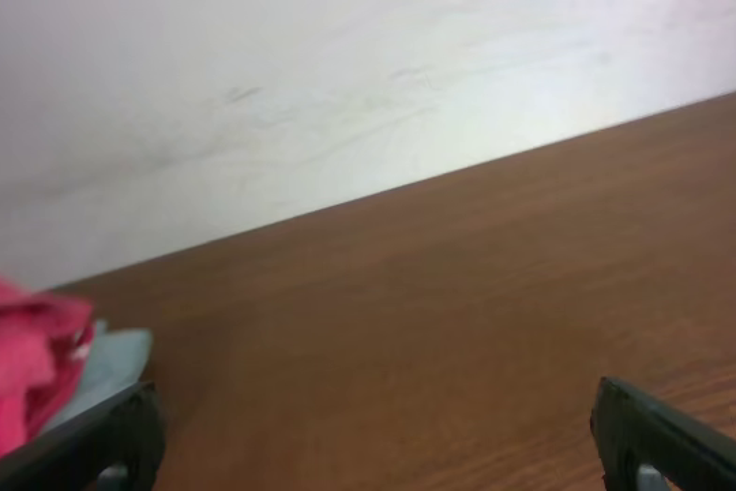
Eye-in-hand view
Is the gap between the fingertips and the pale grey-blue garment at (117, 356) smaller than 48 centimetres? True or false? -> True.
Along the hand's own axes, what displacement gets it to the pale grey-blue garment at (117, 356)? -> Left by 22.9 centimetres, down by 18.1 centimetres, forward by 22.8 centimetres.
